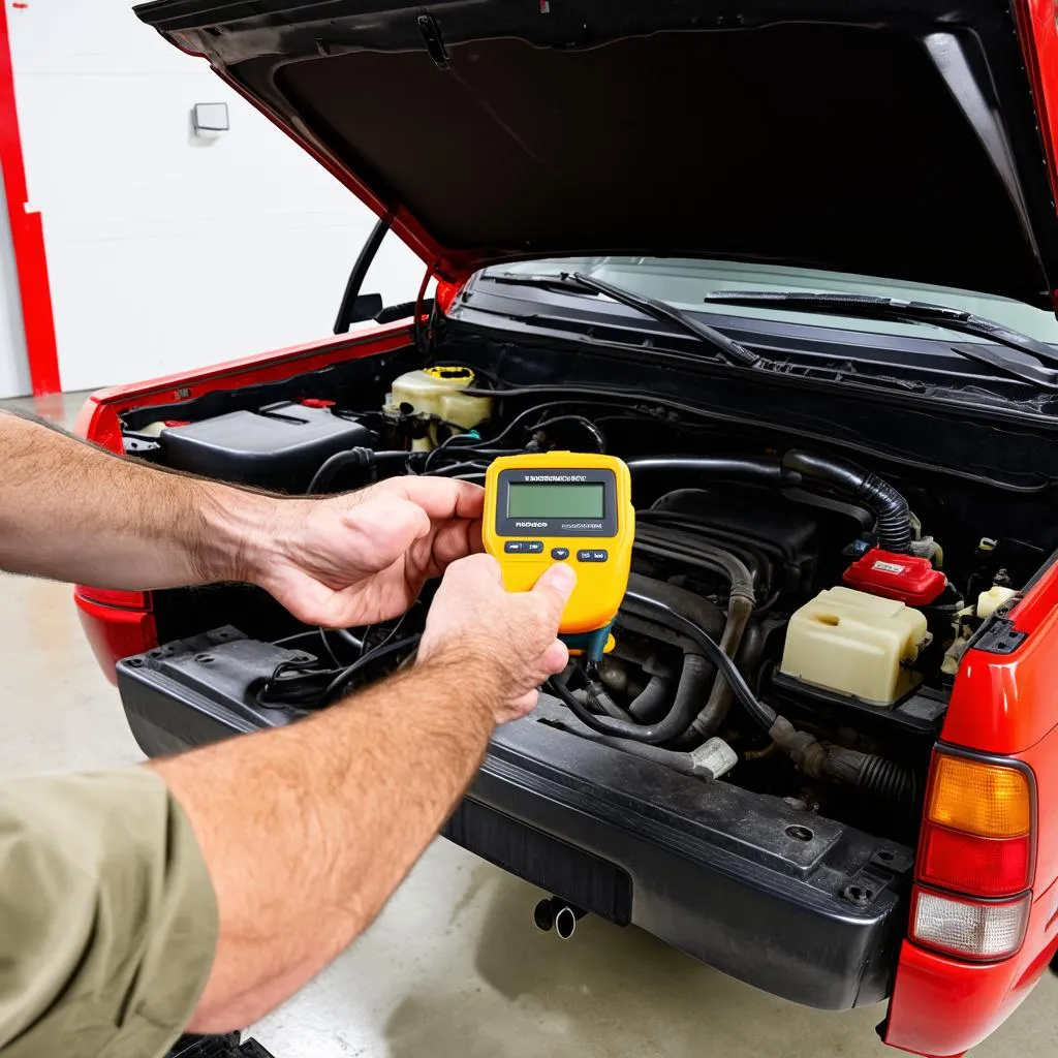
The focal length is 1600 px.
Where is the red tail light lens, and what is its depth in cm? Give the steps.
Pixel: (974, 858)
Endpoints: (966, 958), (983, 758)
Size in the image = √((983 - 966)² + (958 - 758)²) = 201 px
True size ≈ 31.7 cm
Distance = focal length × true size / size in the image = 1600 × 31.7 / 201 = 252.3 cm
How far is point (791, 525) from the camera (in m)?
3.336
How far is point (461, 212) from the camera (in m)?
3.813
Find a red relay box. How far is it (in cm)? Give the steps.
Pixel: (896, 577)
Endpoints: (847, 568), (944, 585)
Size in the image = √((944 - 847)² + (585 - 568)²) = 98 px
True size ≈ 18.7 cm
Distance = focal length × true size / size in the image = 1600 × 18.7 / 98 = 305.3 cm
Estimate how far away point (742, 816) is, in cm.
274.5
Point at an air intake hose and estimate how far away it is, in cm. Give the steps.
Pixel: (861, 493)
Endpoints: (791, 448), (911, 533)
Size in the image = √((911 - 791)² + (533 - 448)²) = 147 px
True size ≈ 29.3 cm
Distance = focal length × true size / size in the image = 1600 × 29.3 / 147 = 318.9 cm
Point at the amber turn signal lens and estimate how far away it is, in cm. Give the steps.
Pixel: (979, 798)
Endpoints: (931, 783), (1031, 813)
Size in the image = √((1031 - 931)² + (813 - 783)²) = 104 px
True size ≈ 16.5 cm
Distance = focal length × true size / size in the image = 1600 × 16.5 / 104 = 253.8 cm
